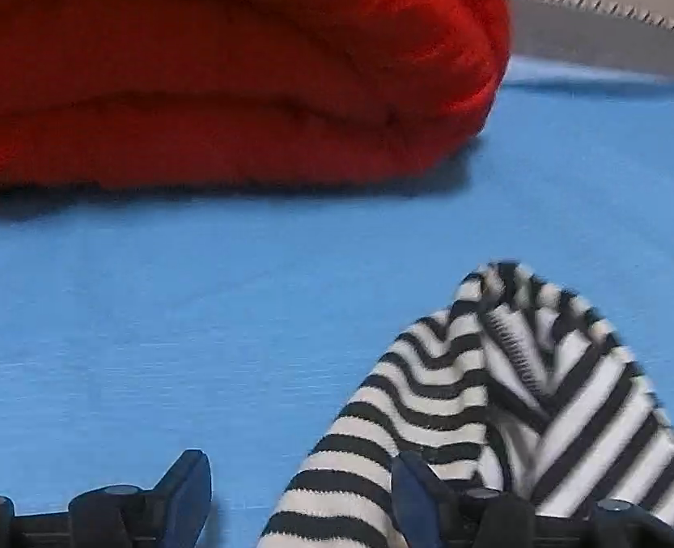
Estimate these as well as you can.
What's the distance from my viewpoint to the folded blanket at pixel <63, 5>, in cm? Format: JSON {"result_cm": 20.3}
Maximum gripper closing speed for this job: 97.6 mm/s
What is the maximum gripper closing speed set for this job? 97.6 mm/s
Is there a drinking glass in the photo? No, there isn't.
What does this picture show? A folded red cloth and a black-and-white striped fabric item lie on a blue surface, with dark gripper parts visible along the bottom edge.
